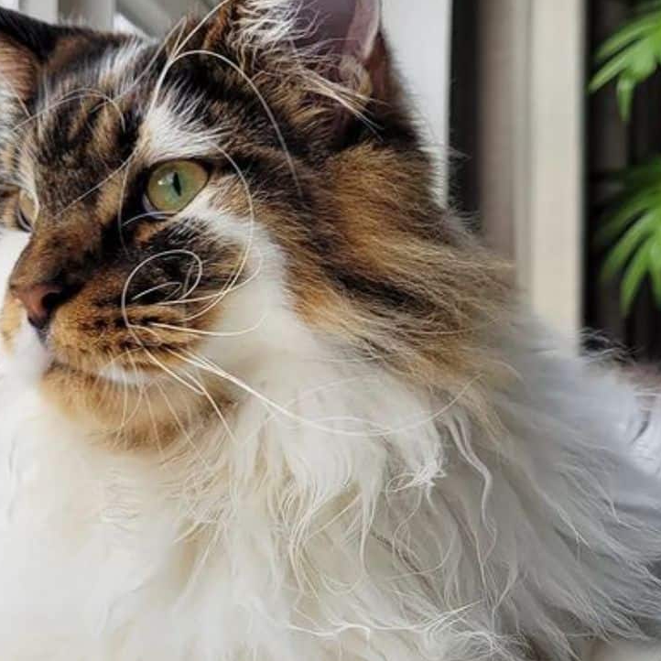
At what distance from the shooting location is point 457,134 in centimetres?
241

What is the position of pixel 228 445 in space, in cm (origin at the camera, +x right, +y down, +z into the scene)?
(-7, 8, 78)

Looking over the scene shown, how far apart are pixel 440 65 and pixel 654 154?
0.79 metres

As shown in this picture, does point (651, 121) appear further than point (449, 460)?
Yes

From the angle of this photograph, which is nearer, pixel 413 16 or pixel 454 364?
pixel 454 364

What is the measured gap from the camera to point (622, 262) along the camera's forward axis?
242 centimetres

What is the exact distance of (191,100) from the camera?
822mm

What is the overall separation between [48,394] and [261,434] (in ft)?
0.49

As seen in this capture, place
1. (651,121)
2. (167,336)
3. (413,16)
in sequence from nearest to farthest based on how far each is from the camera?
(167,336), (413,16), (651,121)

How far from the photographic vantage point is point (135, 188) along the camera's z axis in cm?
80

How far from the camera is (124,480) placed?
0.80m

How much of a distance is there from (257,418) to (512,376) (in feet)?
0.62

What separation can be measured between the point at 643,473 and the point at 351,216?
386 millimetres

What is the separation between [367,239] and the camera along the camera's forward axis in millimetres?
803

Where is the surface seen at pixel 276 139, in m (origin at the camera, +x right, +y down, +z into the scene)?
(-0.04, -0.13, 0.82)

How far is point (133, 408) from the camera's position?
770mm

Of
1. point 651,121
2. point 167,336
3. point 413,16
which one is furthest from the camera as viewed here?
point 651,121

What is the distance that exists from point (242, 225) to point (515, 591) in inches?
12.5

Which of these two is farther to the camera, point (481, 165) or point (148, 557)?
point (481, 165)

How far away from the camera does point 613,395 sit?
128cm

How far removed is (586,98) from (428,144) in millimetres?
1722

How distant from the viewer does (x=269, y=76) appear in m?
0.84

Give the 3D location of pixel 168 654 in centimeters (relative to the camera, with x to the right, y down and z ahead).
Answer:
(-11, 21, 76)
